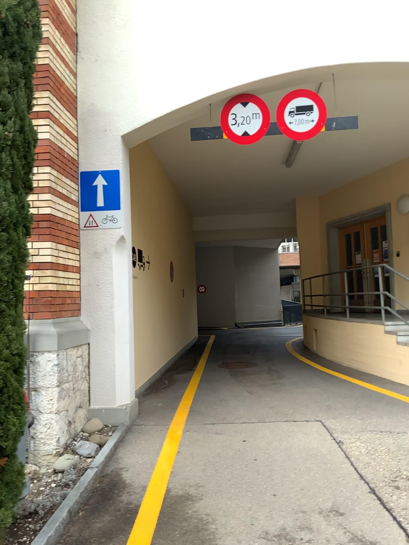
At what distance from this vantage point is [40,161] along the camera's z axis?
452 centimetres

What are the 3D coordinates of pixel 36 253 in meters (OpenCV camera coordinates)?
(-1.66, -0.13, 4.48)

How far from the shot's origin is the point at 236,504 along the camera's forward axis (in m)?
3.25

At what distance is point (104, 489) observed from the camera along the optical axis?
358 cm

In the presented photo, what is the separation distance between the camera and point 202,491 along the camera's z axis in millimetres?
3461

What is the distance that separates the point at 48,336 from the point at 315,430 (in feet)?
9.32

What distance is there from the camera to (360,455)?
3996 millimetres

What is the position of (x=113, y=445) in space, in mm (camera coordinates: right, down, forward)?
(-890, 1751, 4430)

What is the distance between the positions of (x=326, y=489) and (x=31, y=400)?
2.71 metres

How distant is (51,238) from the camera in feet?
15.1

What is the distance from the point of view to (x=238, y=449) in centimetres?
423

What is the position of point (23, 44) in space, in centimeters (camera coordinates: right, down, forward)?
(-109, -135, 274)

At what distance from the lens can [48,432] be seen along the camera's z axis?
14.2 feet

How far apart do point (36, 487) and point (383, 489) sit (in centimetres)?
264

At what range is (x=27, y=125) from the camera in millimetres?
2762
